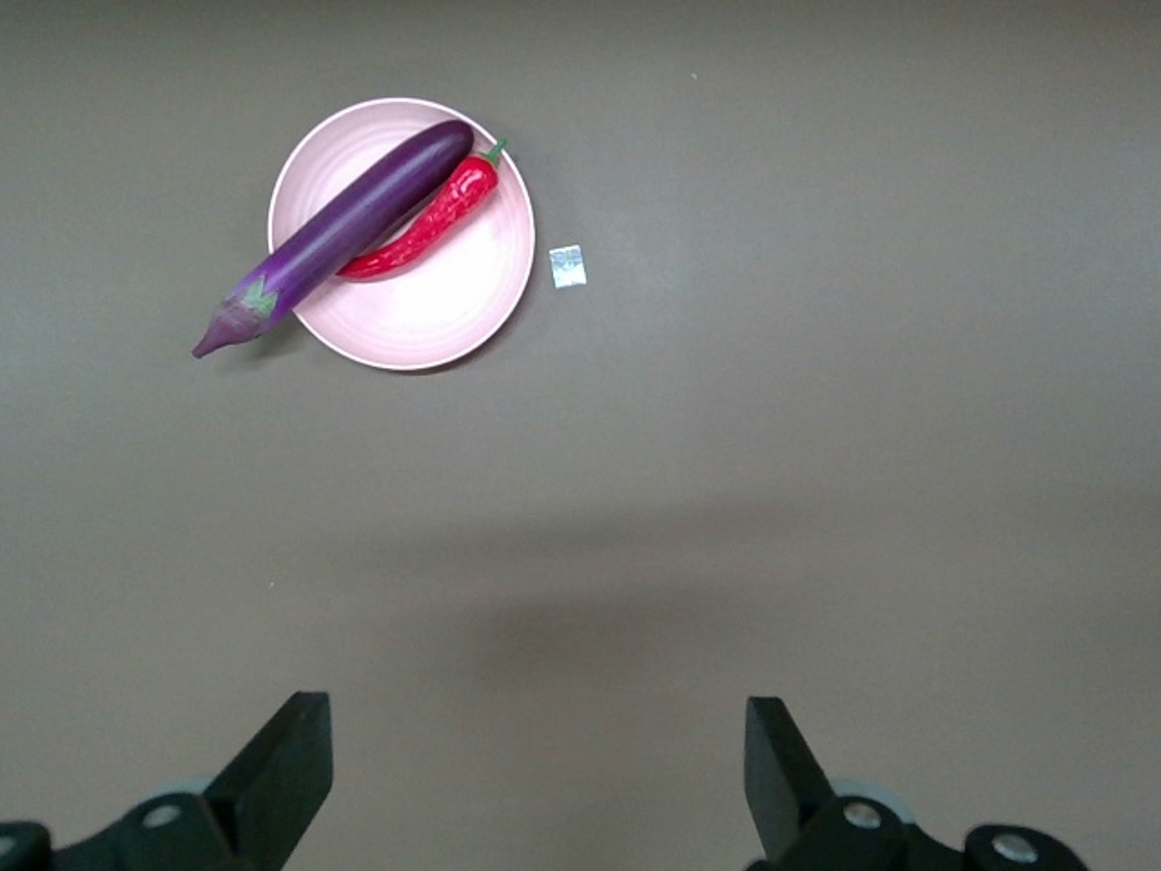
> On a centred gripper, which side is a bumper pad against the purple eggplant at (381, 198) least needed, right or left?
right
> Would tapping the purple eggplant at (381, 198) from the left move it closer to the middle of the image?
yes
